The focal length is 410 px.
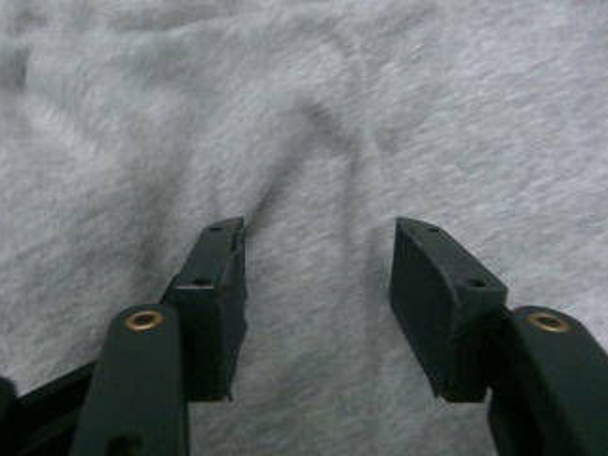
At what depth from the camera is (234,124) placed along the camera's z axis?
11.5cm

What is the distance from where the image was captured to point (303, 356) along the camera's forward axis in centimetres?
9.0

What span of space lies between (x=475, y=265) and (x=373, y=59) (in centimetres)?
8.4

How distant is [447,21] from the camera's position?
0.140 metres

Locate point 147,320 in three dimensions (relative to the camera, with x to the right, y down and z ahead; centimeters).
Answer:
(-2.6, 1.5, 6.7)

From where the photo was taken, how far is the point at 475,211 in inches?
4.12

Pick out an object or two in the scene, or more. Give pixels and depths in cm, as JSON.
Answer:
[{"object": "shorts", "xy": [162, 114], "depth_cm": 11.7}]

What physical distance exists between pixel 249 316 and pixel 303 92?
6.5cm

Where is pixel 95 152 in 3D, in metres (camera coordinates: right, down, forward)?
(-0.056, -0.020, 0.108)

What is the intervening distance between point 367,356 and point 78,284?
6.8 centimetres

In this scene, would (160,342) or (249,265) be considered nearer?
(160,342)

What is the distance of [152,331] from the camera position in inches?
2.48

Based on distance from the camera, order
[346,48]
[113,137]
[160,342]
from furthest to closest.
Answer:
1. [346,48]
2. [113,137]
3. [160,342]

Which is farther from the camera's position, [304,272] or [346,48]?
[346,48]

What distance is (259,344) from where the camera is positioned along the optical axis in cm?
9.1

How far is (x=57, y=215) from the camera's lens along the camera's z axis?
96mm

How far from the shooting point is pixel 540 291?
0.099 meters

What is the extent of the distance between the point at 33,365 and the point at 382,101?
0.367 feet
